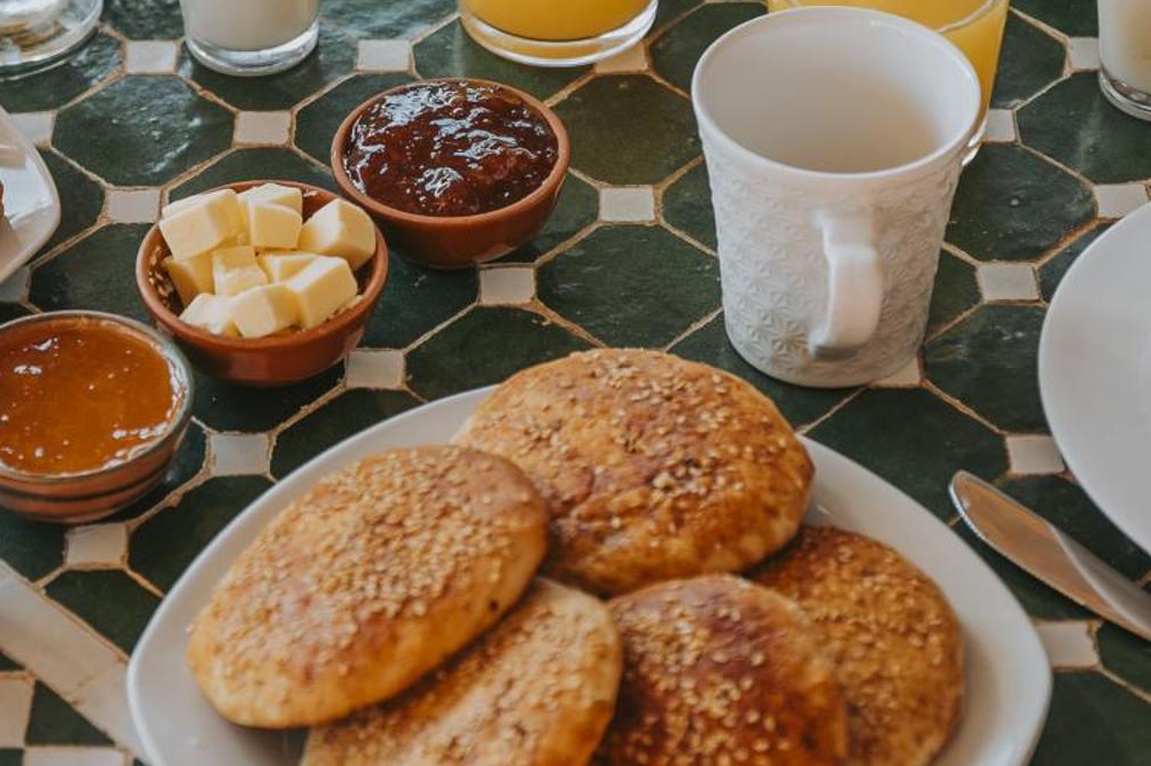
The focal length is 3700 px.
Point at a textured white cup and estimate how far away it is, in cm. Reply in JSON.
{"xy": [830, 182], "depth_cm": 99.6}
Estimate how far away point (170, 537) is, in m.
1.02
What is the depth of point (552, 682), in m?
0.89
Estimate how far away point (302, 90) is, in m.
1.18
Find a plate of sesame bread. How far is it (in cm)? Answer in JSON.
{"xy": [591, 694], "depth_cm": 87.9}
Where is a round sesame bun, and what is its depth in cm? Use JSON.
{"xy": [368, 584], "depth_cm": 91.3}
